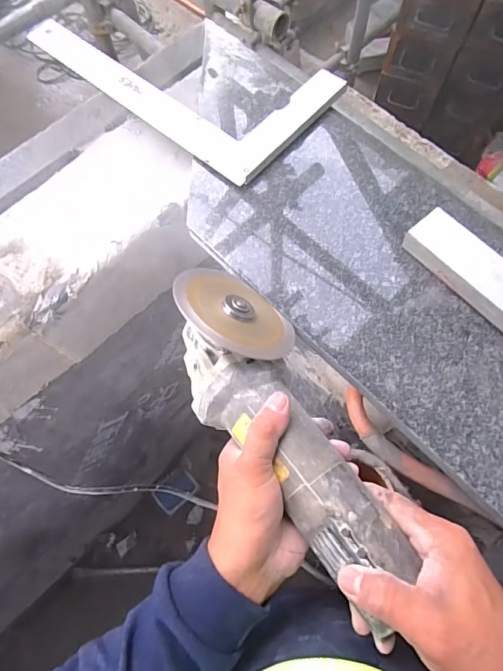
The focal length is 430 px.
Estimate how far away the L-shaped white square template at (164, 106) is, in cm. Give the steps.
Endpoints: (27, 34), (343, 92)
Real size ≈ 36.1 cm
Size in the image = √((343 − 27)² + (92 − 34)²) = 321 px
Depth = focal length × real size / size in the image = 430 × 36.1 / 321 = 48.4 cm
